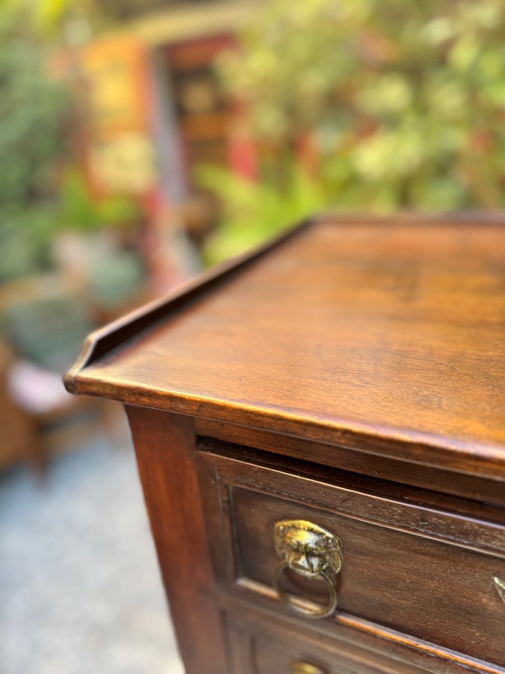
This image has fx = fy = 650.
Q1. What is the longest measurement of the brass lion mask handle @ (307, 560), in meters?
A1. 0.072 m.

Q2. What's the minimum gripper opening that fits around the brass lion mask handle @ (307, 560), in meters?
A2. 0.048 m.

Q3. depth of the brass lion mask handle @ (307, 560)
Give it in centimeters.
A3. 46.5 cm.

